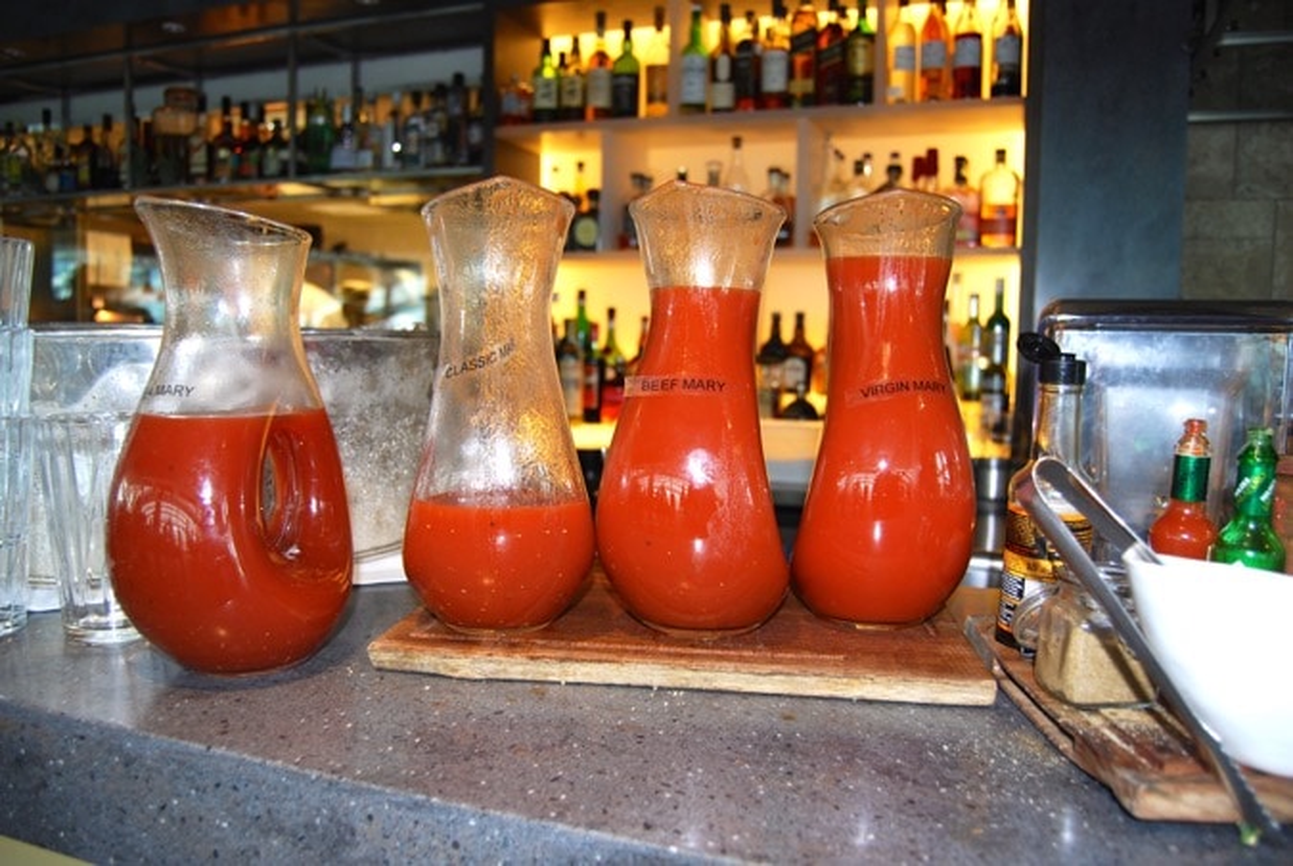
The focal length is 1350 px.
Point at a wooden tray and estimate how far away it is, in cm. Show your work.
Location: (707, 661)
Edge pixels: (374, 644), (995, 679)
Apparent span = √((995 - 374)² + (679 - 644)²) = 622 px
Physical span ≈ 39.5 cm
Depth = focal length × physical span / apparent span = 1350 × 39.5 / 622 = 85.7 cm
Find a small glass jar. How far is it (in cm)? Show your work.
Location: (1081, 644)
Edge pixels: (1044, 591), (1123, 706)
Apparent span = √((1123 - 1044)² + (706 - 591)²) = 140 px
Physical span ≈ 8.2 cm
Depth = focal length × physical span / apparent span = 1350 × 8.2 / 140 = 79.1 cm
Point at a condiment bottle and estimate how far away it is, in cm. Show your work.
Location: (1058, 445)
Edge pixels: (1016, 644), (1058, 349)
Apparent span = √((1058 - 1016)² + (644 - 349)²) = 298 px
Physical span ≈ 19.6 cm
Depth = focal length × physical span / apparent span = 1350 × 19.6 / 298 = 88.8 cm
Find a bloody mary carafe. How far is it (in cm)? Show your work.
Location: (230, 458)
Edge pixels: (223, 209), (238, 673)
Apparent span = √((238 - 223)² + (673 - 209)²) = 464 px
Physical span ≈ 28.7 cm
Depth = focal length × physical span / apparent span = 1350 × 28.7 / 464 = 83.5 cm
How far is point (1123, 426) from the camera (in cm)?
130.7
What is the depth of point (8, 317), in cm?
95.9
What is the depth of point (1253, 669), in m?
0.681
